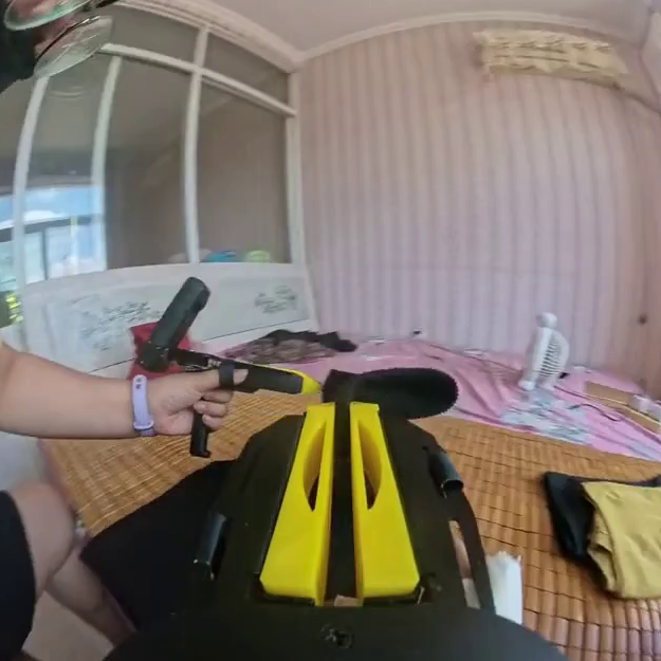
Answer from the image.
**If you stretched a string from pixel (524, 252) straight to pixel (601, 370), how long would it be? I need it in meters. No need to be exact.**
0.9

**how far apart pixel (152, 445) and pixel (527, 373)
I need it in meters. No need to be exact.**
1.5

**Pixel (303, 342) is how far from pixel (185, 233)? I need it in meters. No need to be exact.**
1.1

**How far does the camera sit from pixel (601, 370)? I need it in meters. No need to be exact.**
1.4

